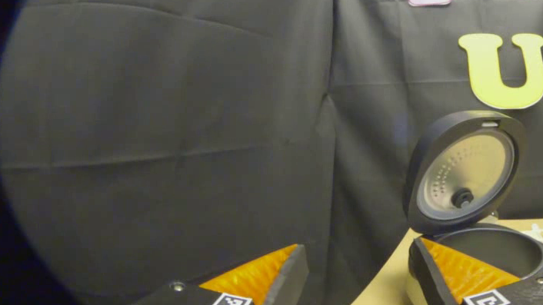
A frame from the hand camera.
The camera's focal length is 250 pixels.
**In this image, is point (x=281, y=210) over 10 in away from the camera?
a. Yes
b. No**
a.

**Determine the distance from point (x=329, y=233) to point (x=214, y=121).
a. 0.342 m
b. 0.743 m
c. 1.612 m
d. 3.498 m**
b.

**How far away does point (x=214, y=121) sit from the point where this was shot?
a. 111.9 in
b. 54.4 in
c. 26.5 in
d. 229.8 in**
c.

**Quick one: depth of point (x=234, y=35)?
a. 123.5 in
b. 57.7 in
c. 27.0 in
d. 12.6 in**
c.

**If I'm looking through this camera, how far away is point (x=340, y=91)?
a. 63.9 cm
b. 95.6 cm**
b.

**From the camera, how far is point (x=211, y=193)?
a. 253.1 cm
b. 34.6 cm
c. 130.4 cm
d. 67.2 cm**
d.

